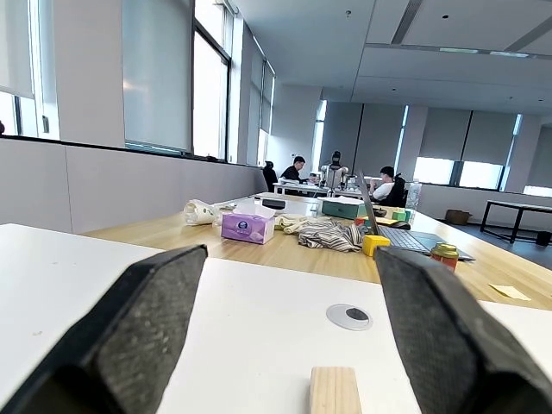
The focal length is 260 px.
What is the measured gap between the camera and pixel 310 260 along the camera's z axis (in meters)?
0.55

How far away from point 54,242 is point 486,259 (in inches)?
37.82

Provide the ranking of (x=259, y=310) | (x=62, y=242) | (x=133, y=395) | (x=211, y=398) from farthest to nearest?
(x=62, y=242) > (x=259, y=310) > (x=211, y=398) > (x=133, y=395)

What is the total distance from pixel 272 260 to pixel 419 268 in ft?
1.54

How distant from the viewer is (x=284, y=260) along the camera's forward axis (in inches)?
20.93

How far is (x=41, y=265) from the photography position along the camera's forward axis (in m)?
0.37

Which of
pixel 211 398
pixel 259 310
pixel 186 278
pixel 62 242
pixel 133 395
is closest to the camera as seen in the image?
pixel 133 395

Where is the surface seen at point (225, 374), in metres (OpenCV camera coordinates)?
(-0.049, 0.125, 0.221)

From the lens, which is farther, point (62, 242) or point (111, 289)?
point (62, 242)

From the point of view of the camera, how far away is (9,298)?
0.944ft

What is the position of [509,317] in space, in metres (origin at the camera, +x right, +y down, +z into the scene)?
(0.320, 0.129, 0.369)

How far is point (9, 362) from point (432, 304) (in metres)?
0.31

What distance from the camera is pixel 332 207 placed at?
1.12 meters

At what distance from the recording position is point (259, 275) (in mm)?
412

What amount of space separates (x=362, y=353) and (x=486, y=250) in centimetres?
73.4

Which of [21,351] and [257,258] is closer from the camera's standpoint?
[21,351]

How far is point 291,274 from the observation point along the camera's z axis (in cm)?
42.8

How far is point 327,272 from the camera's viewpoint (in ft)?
1.63

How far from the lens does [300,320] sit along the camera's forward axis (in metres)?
0.31

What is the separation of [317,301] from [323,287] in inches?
1.79

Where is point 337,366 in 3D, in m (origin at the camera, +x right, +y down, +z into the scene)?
(0.050, 0.130, 0.245)

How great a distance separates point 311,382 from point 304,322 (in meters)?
0.10

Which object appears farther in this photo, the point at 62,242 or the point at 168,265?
the point at 62,242
